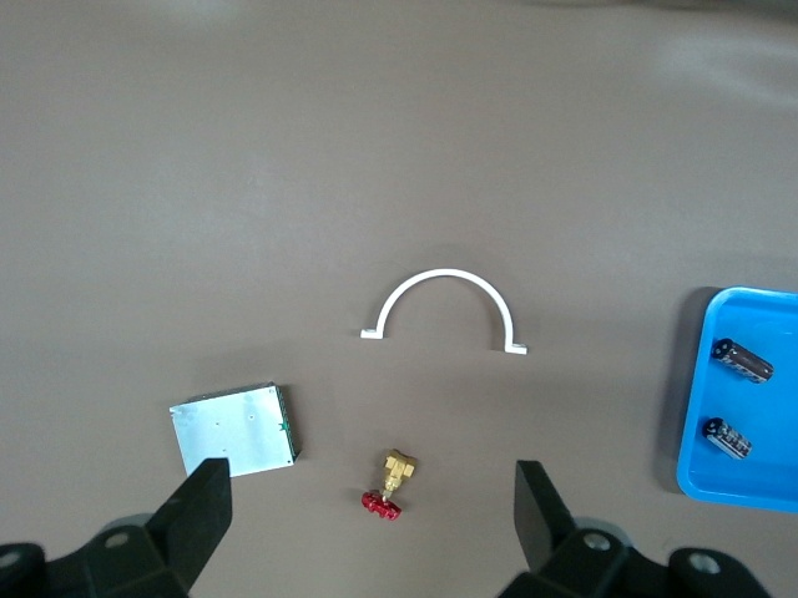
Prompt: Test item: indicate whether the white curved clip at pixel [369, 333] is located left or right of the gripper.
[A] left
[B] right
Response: A

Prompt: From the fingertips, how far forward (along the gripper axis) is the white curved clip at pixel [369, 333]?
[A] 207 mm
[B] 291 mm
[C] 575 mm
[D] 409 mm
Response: D

